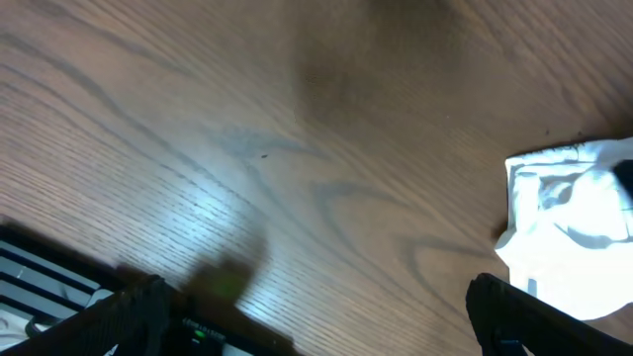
Measured point to point, the surface at (398, 21) and the surface at (205, 70) are 0.19 meters apart.
A string stretched from the surface at (68, 52) to the surface at (411, 21) would measure 0.31 meters.
From the lens, the surface at (68, 52) is about 0.28 meters away.
The Euclidean distance from the surface at (96, 20) to the surface at (88, 321) measures 0.31 meters.
Between the surface at (88, 321) and the surface at (257, 210), the one that comes first in depth is the surface at (88, 321).
